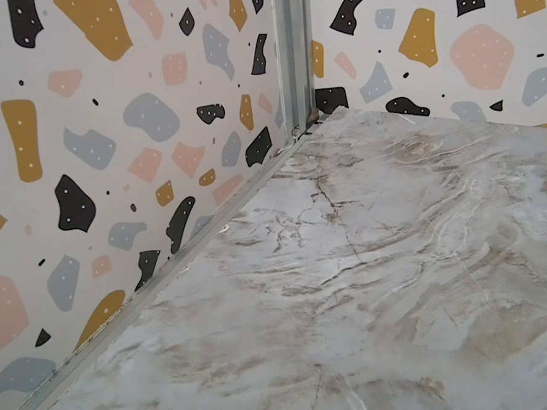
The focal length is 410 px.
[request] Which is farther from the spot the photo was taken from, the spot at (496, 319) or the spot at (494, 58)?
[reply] the spot at (494, 58)
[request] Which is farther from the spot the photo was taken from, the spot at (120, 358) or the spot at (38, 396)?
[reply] the spot at (38, 396)
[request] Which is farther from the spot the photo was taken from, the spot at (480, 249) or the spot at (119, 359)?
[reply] the spot at (480, 249)
